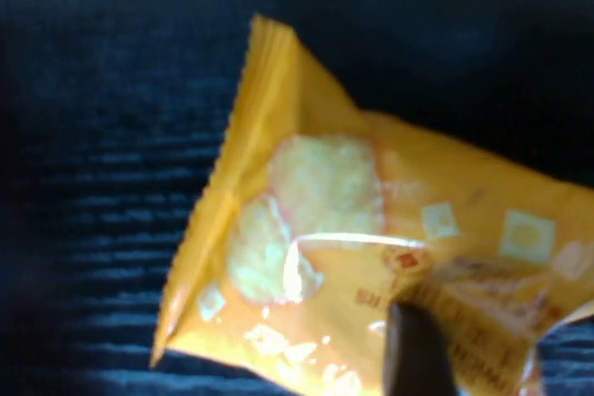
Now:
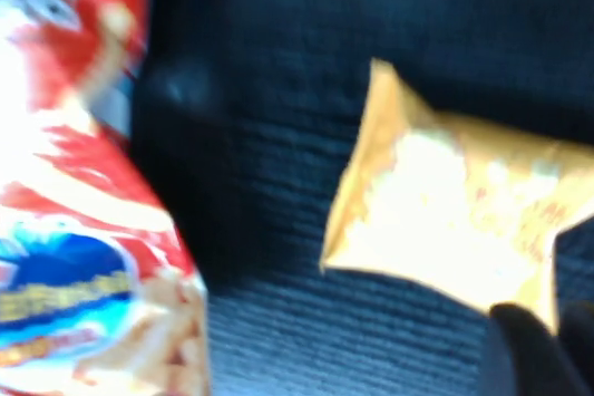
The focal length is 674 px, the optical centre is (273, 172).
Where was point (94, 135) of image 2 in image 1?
out of view
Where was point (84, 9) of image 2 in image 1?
out of view
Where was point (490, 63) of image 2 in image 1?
hidden
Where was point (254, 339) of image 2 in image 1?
out of view
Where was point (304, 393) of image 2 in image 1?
out of view
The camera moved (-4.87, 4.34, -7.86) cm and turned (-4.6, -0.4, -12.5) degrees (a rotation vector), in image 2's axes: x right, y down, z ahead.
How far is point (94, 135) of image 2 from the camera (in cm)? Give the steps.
Same point in image 1: out of view, so can't triangulate
Depth ~ 19.4 cm
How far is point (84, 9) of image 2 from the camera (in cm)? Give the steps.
Same point in image 1: out of view, so can't triangulate
Depth ~ 19.6 cm
